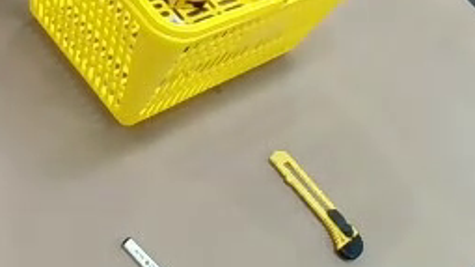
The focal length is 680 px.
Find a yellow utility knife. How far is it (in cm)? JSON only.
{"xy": [349, 245], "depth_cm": 71.4}
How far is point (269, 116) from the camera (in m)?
0.77
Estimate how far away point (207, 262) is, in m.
0.65
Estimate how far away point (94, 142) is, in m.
0.66
